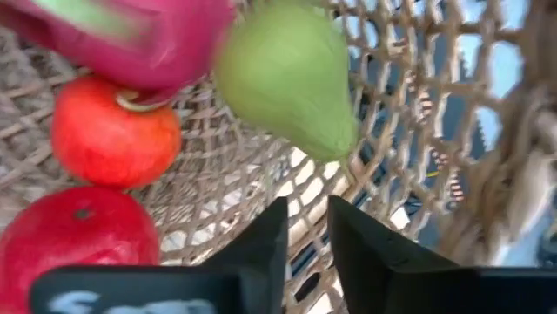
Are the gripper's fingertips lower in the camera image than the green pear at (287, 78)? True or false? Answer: True.
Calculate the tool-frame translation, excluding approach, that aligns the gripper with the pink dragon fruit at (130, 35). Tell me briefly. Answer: Go 8.4 centimeters to the left and 6.4 centimeters up.
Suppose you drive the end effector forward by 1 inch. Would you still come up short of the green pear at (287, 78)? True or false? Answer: true
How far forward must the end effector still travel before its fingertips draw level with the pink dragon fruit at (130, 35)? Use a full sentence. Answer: Only counting the approach direction, the pink dragon fruit at (130, 35) is forward of the fingertip plane by 5.3 centimeters.
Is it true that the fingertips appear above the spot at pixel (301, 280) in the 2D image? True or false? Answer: True.
